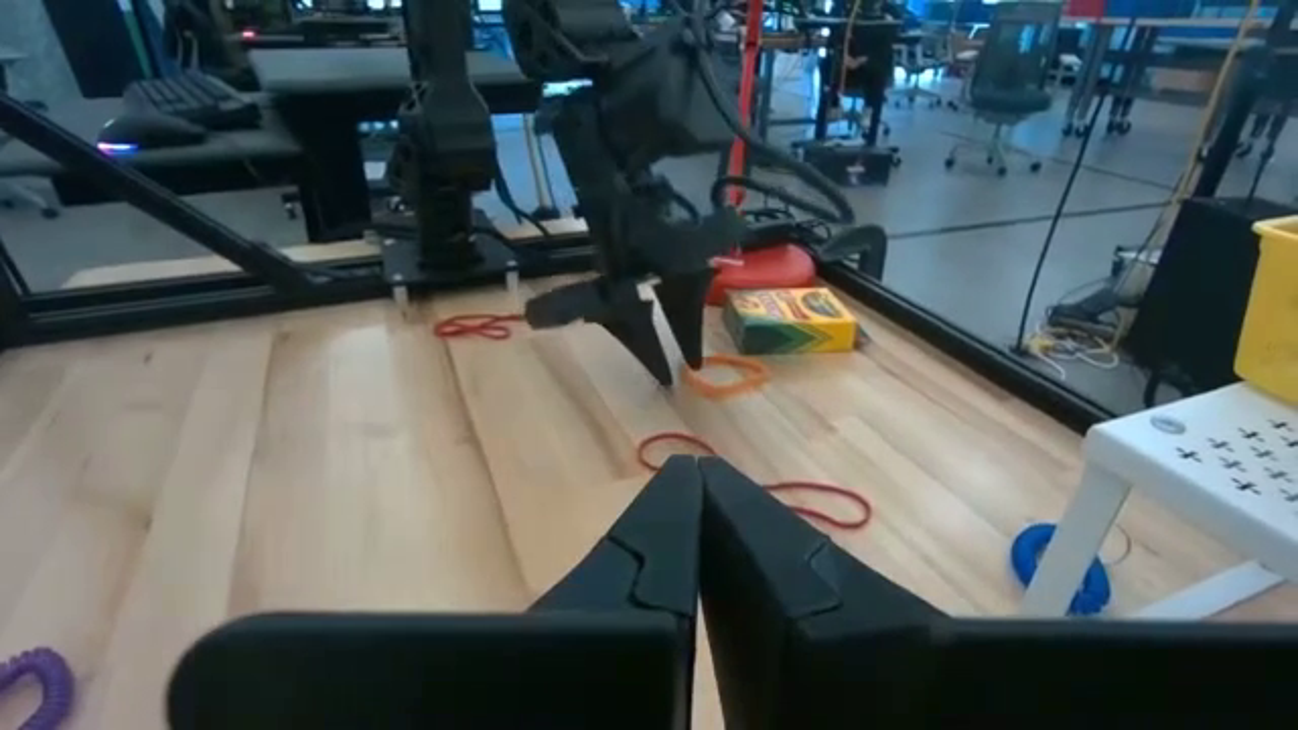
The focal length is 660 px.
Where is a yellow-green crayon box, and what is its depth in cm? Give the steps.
Position in the image: (781, 321)
Opposite edges: (725, 321), (854, 321)
Size in the image = 854 - 725 = 129 px
Real size ≈ 10.7 cm
Depth = focal length · real size / size in the image = 660 · 10.7 / 129 = 54.7 cm
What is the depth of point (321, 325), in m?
0.574
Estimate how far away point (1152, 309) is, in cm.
217.5
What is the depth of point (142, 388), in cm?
47.9
